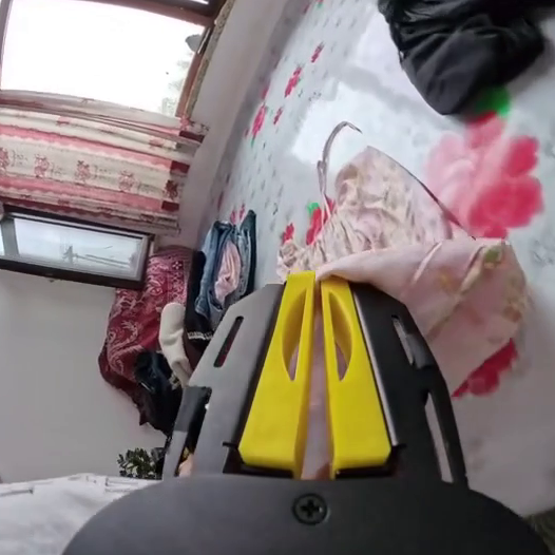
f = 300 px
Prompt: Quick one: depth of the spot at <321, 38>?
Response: 0.83 meters

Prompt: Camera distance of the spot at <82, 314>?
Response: 2.06 meters

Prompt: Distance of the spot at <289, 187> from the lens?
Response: 0.84 meters

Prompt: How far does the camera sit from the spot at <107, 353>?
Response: 1.78 meters

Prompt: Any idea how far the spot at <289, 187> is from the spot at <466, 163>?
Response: 0.57 meters

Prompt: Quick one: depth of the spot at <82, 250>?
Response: 1.97 meters

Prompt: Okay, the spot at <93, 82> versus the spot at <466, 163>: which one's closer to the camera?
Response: the spot at <466, 163>

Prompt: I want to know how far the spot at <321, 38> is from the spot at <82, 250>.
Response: 2.07 meters

